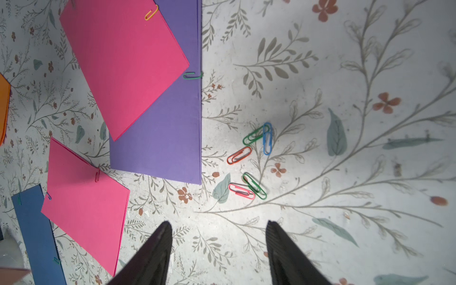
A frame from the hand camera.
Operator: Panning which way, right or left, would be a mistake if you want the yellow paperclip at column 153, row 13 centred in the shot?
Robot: Right
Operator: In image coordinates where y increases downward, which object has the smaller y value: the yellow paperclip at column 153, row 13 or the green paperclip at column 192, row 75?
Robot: The yellow paperclip
